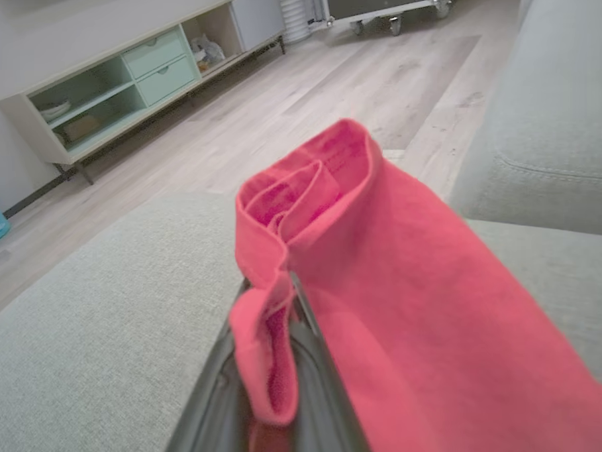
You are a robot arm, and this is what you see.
The range from the camera to the point at column 110, row 243 is 38 centimetres.
The point at column 263, row 87 has a depth from the camera of 214 centimetres.
The difference in camera distance, the point at column 120, row 146 minus the point at column 442, row 54, is 32 centimetres.
The z-distance from the camera to the point at column 214, row 105 is 218 centimetres.
Relative to the camera, the point at column 79, row 372 sits at a depth of 23 centimetres.
